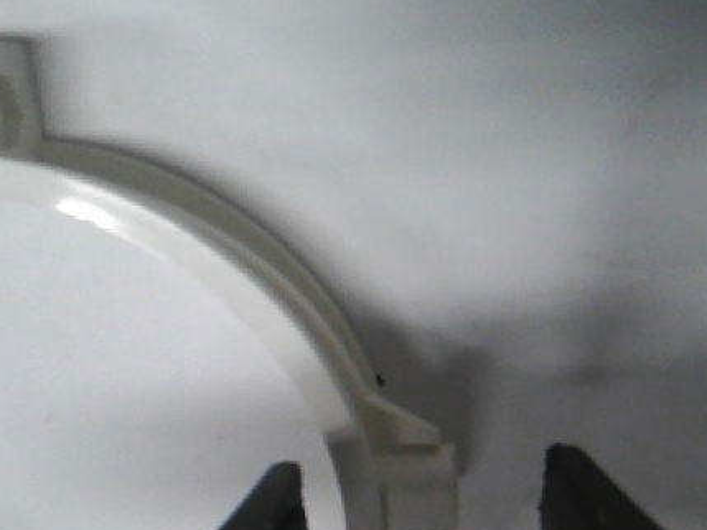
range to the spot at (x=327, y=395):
124 mm
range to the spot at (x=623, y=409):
137 mm
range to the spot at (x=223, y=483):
157 mm
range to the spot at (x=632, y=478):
141 mm
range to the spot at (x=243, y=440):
153 mm
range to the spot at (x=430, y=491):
134 mm
